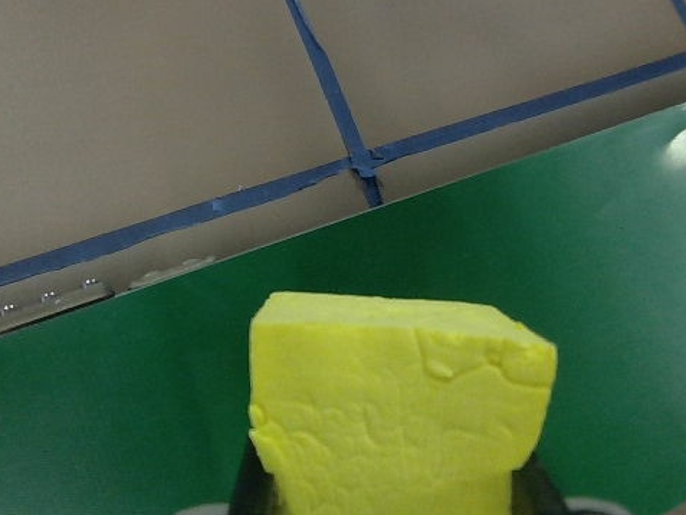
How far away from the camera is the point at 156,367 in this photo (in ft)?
0.77

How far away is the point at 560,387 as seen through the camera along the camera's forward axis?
0.855ft

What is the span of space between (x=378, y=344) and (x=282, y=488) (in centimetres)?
3.4

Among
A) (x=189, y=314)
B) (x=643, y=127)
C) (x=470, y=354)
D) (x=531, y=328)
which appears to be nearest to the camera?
(x=470, y=354)

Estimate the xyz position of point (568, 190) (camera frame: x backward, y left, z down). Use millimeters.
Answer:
(-283, -96, -29)

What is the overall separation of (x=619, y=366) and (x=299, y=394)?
18.3cm

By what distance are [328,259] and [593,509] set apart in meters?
0.15

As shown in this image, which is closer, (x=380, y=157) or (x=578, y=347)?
(x=578, y=347)

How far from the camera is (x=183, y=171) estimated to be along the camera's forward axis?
323mm

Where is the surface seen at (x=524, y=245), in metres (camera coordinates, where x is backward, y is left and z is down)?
(-0.273, -0.074, -0.005)

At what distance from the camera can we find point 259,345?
0.13 meters

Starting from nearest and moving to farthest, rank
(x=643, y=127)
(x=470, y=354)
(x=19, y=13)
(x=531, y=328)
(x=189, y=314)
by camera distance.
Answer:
1. (x=470, y=354)
2. (x=189, y=314)
3. (x=531, y=328)
4. (x=643, y=127)
5. (x=19, y=13)

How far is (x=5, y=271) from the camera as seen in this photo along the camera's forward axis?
29.6cm

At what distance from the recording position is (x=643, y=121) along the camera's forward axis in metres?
0.30

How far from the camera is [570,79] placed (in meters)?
0.38

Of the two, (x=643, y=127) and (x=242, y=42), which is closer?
(x=643, y=127)

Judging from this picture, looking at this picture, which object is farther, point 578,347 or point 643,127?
point 643,127

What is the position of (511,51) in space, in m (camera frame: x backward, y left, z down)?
(-0.377, -0.096, -0.118)

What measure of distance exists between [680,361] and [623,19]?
0.23m

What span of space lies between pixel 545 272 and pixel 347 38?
0.565 feet

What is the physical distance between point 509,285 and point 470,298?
1.8 centimetres

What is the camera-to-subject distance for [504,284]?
26.7cm

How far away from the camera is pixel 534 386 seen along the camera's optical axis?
0.422 ft
